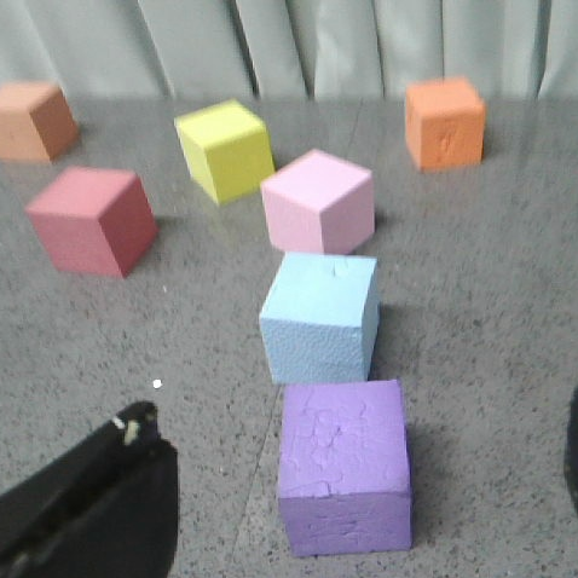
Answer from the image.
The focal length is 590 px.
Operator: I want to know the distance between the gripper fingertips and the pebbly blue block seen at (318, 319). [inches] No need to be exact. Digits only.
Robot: 9
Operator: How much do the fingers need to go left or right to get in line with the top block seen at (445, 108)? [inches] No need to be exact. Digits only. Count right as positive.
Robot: +3
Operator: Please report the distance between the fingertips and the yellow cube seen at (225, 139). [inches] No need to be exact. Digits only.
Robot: 17
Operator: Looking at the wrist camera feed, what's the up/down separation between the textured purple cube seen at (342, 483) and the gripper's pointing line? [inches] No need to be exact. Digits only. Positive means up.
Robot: -4
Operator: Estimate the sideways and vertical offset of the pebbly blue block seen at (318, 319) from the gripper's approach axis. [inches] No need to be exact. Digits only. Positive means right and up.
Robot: -1, -3
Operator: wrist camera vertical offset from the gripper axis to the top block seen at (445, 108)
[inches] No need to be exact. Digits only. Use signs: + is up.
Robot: +1
